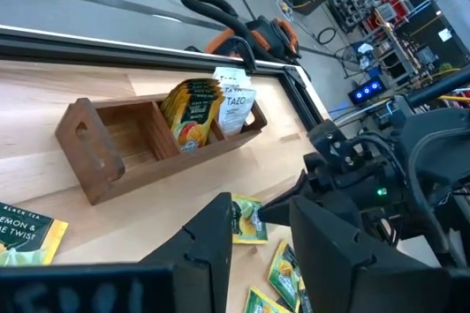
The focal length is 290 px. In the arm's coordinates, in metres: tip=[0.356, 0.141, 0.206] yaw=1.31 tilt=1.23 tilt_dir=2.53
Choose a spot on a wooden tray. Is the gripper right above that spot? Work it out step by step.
Wooden tray: at (100, 142)
Where the gripper would land: (72, 306)
Error right in the image ≈ -0.041 m, ignoring height (the point only appears right of the landing spot because of the viewpoint)
Error up in the image ≈ 0.100 m
Image right, in the arm's axes = (cos(yaw), sin(yaw)) = (cos(1.31), sin(1.31)) = (0.258, 0.966)
Image up, in the arm's axes = (-sin(yaw), cos(yaw)) = (-0.966, 0.258)
Move = error right * image right + error up * image up = -0.041 * (0.258, 0.966) + 0.100 * (-0.966, 0.258) = (-0.107, -0.014) m
New position = tip + move = (0.356, 0.141) + (-0.107, -0.014) = (0.249, 0.127) m
Distance to move = sqrt((-0.107)^2 + (-0.014)^2) = 0.108 m
Lined up (within 0.02 m)? 0.108 >= 0.02, so no
